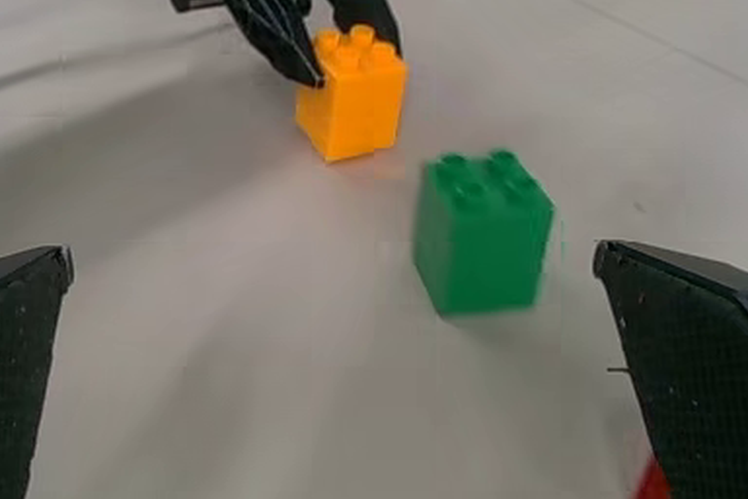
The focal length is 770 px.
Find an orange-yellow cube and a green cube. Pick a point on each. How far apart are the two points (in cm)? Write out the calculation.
Orange-yellow cube: at (347, 117), depth ≈ 29.8 cm
Green cube: at (482, 211), depth ≈ 21.9 cm
Gap in the image plane ≈ 4.9 cm
Depth gap = 29.8 − 21.9 = 7.9 cm
Total distance = √(gap in the image plane² + depth gap²) = √(4.9² + 7.9²) = 9.3 cm
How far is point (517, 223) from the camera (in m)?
0.22
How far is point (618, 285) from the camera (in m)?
0.10
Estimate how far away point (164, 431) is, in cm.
19.9
